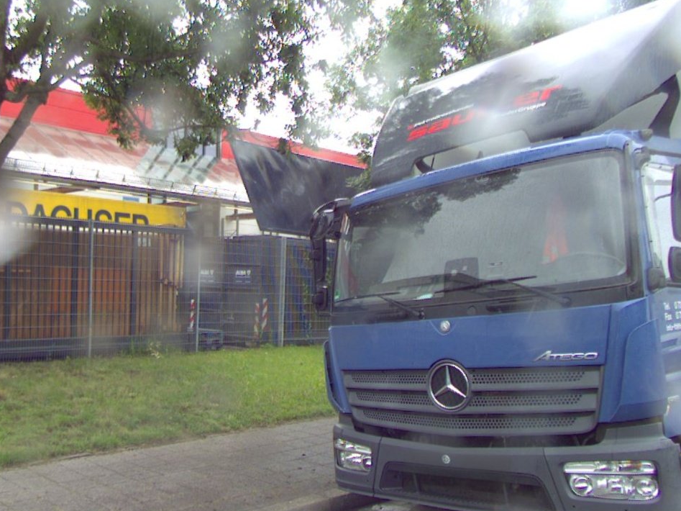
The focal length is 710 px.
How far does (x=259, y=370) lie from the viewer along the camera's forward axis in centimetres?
1195

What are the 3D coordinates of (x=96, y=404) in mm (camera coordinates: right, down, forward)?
(-2938, 1736, 8213)

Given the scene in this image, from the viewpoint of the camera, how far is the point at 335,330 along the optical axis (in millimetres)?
5350

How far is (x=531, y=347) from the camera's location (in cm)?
440

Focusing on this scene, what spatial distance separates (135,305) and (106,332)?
0.78 m

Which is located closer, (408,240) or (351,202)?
(351,202)

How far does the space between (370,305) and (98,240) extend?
9337 millimetres

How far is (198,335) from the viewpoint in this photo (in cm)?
1420

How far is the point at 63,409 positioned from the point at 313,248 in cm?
393

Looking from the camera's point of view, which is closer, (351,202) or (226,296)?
(351,202)

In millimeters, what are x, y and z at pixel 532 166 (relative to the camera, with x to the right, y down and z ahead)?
(1119, -509, 4668)

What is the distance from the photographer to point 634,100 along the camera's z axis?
583 centimetres

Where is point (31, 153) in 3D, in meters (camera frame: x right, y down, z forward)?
(-11.80, -3.83, 25.93)

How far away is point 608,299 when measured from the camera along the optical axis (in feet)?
13.6

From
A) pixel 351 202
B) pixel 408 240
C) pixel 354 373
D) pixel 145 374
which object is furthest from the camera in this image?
pixel 145 374

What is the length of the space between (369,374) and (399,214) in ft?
5.19

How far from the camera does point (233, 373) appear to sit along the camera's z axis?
11.3m

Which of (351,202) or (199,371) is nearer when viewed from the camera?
(351,202)

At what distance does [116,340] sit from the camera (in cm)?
1269

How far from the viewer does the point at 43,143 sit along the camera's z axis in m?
27.4

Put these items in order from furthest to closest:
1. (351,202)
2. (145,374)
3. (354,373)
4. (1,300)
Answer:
1. (1,300)
2. (145,374)
3. (351,202)
4. (354,373)

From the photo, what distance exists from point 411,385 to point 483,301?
72 cm

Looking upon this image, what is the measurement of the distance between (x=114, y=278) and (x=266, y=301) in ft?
14.0
